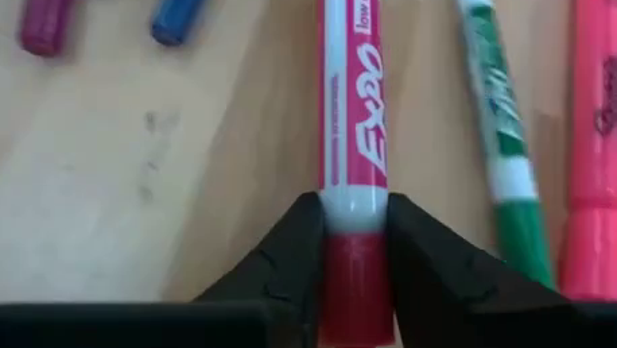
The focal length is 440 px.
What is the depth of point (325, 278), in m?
0.089
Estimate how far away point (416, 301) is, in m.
0.076
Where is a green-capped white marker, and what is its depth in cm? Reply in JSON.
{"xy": [497, 115], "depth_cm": 11.6}
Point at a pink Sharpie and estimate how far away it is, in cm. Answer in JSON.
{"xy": [606, 124], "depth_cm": 12.0}
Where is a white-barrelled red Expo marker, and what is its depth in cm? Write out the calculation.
Position in the image: (350, 124)
Edge pixels: (321, 138), (386, 138)
Apparent size = 386 - 321 = 65 px
Real size ~ 1.4 cm
Distance = focal length * real size / apparent size = 440 * 1.4 / 65 = 9.5 cm
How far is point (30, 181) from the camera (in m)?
0.099
